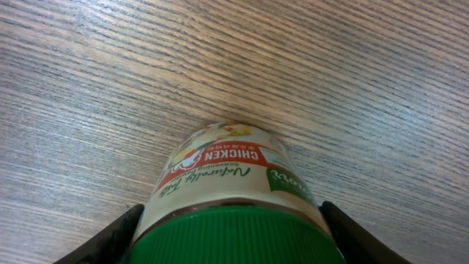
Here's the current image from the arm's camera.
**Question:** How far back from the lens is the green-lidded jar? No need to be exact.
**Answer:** 62 mm

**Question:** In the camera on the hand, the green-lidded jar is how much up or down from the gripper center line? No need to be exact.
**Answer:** 26 mm up

